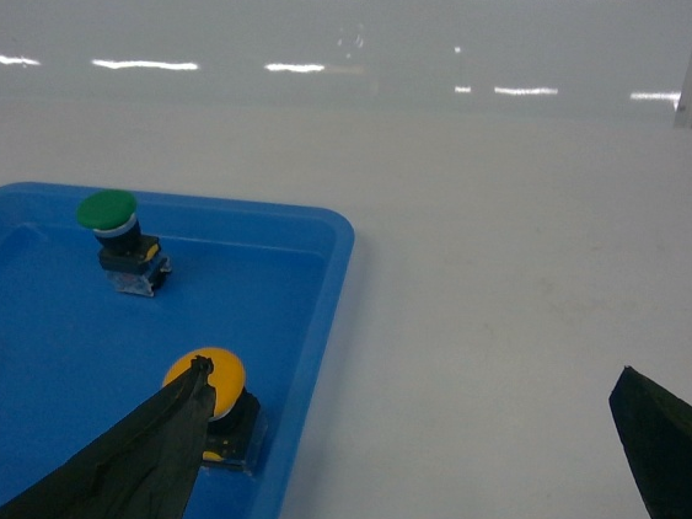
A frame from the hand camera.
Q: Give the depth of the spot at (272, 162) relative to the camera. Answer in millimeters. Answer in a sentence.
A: Seen from the camera, the spot at (272, 162) lies at a depth of 505 millimeters.
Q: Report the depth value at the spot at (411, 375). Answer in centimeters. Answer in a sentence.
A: Seen from the camera, the spot at (411, 375) lies at a depth of 32.0 centimeters.
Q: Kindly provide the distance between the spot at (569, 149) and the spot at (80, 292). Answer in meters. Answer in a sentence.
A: From the spot at (569, 149) to the spot at (80, 292) it is 0.465 meters.
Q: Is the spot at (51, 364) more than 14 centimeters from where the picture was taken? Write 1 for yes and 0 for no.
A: 1
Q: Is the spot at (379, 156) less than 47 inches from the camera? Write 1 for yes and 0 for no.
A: 1
